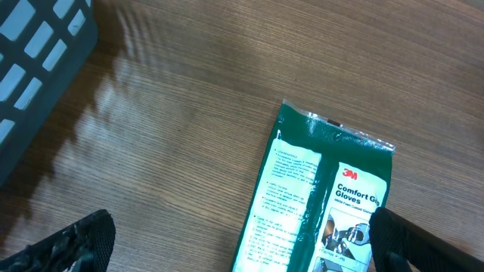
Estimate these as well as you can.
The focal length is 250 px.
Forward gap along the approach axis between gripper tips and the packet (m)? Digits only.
0.122

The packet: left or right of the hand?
right

